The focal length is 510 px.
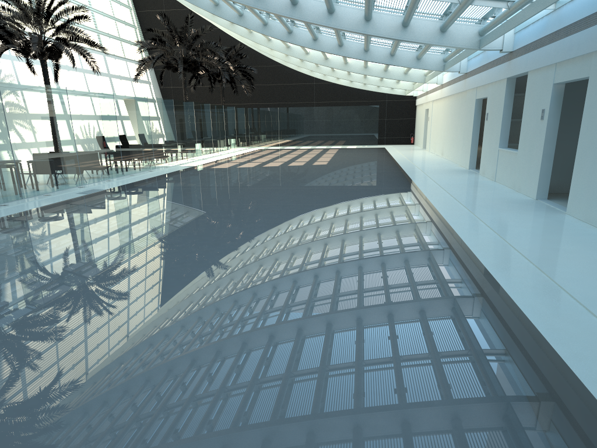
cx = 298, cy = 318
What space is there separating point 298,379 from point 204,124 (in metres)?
25.5

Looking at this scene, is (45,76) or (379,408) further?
(45,76)

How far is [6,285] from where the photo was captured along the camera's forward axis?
5760 millimetres

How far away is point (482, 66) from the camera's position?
16103mm

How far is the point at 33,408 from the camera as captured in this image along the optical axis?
3.23 metres

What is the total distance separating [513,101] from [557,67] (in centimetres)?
533

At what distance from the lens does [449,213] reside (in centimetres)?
970

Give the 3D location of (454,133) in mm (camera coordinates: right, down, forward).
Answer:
(6421, -7603, 20926)

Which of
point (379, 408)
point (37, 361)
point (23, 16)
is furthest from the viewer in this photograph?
point (23, 16)

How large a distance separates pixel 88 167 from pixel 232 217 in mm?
7974

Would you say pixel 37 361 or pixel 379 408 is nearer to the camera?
pixel 379 408

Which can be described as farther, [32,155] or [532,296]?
[32,155]

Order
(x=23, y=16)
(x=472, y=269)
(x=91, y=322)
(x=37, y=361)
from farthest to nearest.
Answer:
(x=23, y=16) → (x=472, y=269) → (x=91, y=322) → (x=37, y=361)

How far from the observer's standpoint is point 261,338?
13.8ft

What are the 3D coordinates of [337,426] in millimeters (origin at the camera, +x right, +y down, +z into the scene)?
(231, 633, 2980)

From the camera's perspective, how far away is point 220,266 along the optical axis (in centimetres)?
636

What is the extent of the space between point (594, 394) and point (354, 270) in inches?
128

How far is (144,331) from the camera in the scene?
4405mm

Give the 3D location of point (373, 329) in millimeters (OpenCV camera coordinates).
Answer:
(647, 96, 4353)

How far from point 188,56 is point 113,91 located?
6955 mm

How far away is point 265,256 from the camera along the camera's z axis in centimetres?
680

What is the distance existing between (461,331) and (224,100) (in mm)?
37428

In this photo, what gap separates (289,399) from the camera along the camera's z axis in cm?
328
